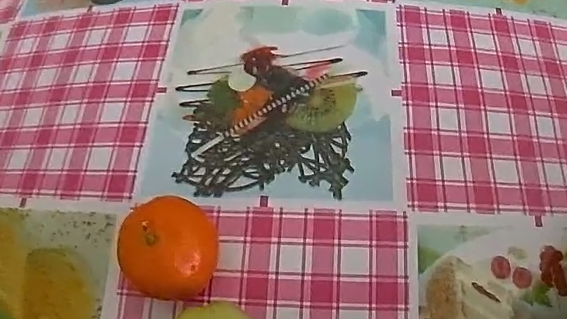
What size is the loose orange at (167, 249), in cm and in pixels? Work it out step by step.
True span ≈ 3.8 cm
Endpoints: (167, 195), (167, 300)
Span in the image = 300 - 195 = 105 px
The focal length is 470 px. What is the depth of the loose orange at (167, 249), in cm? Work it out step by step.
Depth = focal length * true span / span in the image = 470 * 3.8 / 105 = 17.0 cm
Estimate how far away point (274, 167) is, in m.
0.205
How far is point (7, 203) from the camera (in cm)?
19.6
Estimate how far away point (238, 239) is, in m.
0.192
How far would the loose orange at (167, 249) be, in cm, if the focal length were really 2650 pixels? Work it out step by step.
Depth = focal length * true span / span in the image = 2650 * 3.8 / 105 = 95.9 cm
